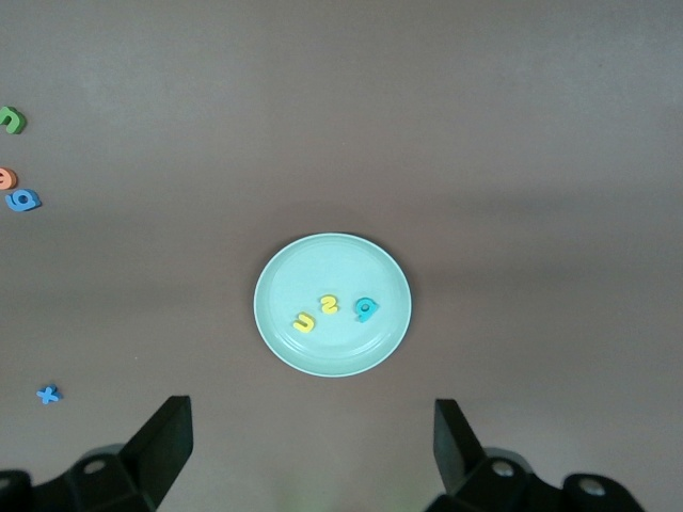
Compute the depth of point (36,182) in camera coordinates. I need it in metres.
0.496
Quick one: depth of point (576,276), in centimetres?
53.1
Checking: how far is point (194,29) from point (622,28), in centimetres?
46.5
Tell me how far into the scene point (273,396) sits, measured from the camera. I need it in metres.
0.588
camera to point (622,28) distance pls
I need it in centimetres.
44.5
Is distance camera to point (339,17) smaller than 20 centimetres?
No
